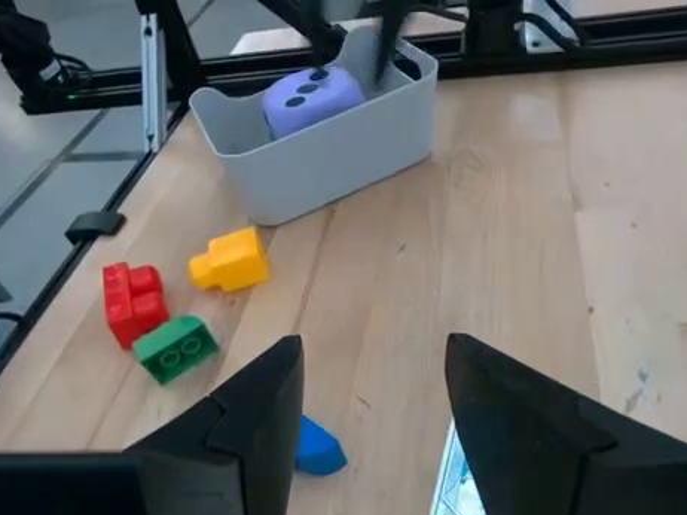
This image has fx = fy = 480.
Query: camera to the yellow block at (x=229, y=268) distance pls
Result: 361 mm
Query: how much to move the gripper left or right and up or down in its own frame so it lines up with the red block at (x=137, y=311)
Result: Left: 147 mm / down: 94 mm
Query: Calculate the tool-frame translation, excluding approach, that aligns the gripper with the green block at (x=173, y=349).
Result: Left: 113 mm / down: 106 mm
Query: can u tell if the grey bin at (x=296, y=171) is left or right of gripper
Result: Left
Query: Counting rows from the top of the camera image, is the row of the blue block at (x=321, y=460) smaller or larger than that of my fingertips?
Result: Larger
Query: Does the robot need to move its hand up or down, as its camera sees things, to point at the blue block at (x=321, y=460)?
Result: Down
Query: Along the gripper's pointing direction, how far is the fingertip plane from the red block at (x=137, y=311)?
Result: 217 mm
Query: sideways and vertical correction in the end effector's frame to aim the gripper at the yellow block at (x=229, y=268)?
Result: Left: 84 mm / down: 70 mm
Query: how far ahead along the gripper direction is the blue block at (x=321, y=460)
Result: 105 mm
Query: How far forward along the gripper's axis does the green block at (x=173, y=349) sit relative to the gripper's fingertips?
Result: 185 mm
